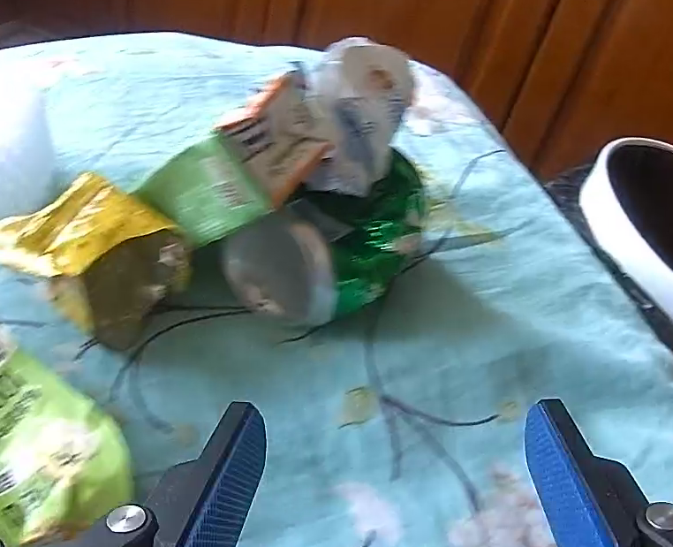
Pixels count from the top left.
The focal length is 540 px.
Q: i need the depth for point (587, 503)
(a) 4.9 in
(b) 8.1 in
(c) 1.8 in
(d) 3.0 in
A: d
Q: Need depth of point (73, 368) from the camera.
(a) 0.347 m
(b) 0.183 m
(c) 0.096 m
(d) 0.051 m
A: b
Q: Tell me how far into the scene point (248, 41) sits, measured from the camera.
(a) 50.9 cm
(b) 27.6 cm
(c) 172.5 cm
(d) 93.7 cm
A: d
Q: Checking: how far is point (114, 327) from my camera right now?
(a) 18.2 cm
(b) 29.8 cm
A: a
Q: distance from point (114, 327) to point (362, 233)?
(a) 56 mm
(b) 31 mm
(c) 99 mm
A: c
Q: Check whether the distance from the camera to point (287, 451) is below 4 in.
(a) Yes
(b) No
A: b
